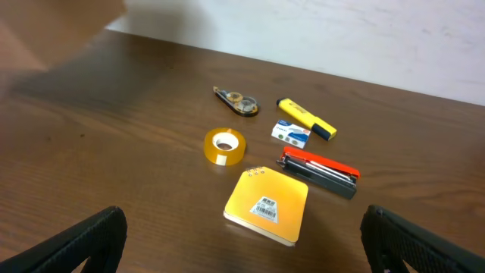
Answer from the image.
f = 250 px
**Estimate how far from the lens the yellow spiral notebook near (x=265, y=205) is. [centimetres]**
~26.6 centimetres.

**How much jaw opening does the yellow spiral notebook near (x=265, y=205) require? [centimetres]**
~7.8 centimetres.

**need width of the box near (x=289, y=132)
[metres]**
~0.031 metres.

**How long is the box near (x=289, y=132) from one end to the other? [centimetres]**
~5.3 centimetres.

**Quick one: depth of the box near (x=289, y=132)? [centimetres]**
~36.8 centimetres.

